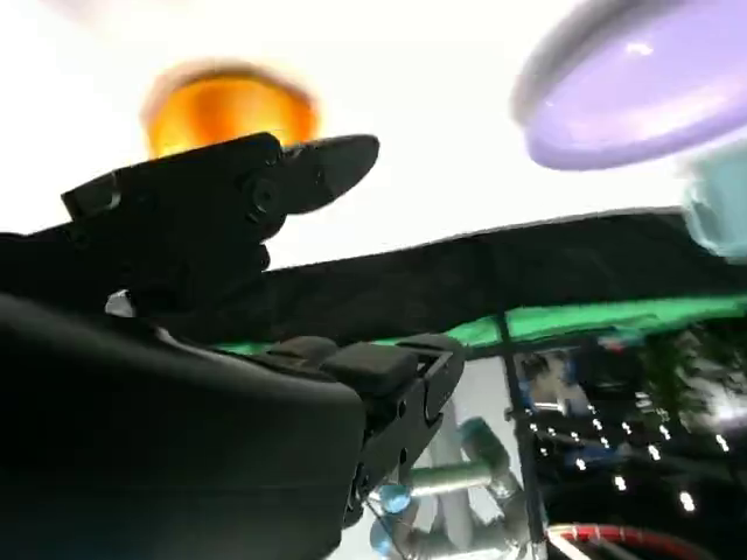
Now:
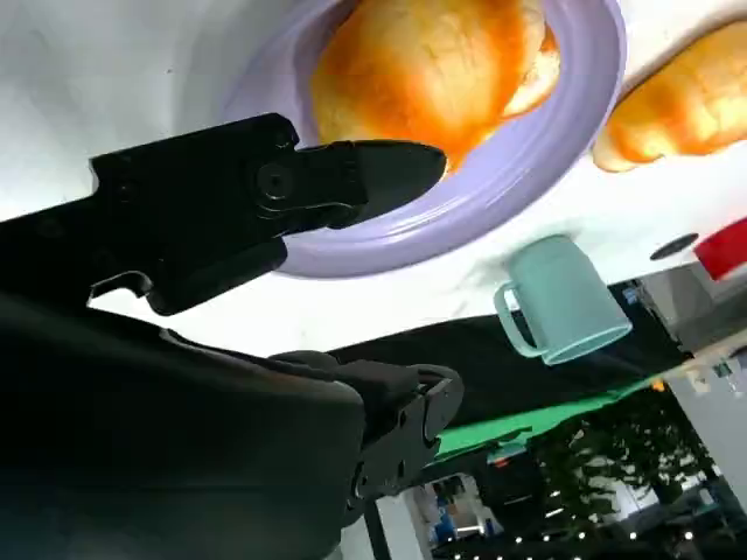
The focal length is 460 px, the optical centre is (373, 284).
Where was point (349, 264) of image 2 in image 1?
[586, 157]
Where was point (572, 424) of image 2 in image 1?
[686, 324]
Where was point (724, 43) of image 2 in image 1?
out of view
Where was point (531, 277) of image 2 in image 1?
[724, 176]
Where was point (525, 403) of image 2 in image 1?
[660, 291]
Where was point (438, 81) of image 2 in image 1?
out of view
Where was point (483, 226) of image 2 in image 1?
[707, 133]
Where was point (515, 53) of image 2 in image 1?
out of view
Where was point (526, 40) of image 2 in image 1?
out of view
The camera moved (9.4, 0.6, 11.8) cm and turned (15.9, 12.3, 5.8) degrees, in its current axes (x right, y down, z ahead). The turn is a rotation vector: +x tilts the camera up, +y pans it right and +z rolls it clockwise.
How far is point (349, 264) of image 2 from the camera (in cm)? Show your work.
Match in image 1: (586, 157)
Lens distortion: small
Corrected for the turn = (586, 157) rotated by (-15.9, -12.3, -5.8) degrees = (463, 278)
Disparity in x = 463 - 349 = 114 px
Pixels from centre = 463 - 373 = 90 px
Depth = (focal length · move right - pixels from centre · move ahead) / disparity = (460 · 9.4 - 90 · 11.8) / 114 = (4324 - 1062) / 114 = 3262 / 114 = 28.6 cm
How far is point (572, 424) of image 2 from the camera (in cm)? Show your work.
Match in image 1: (686, 324)
Lens distortion: small
Corrected for the turn = (686, 324) rotated by (-15.9, -12.3, -5.8) degrees = (578, 421)
Disparity in x = 578 - 572 = 6 px, too small to triangulate
Estimated depth ≈ 371.1 cm
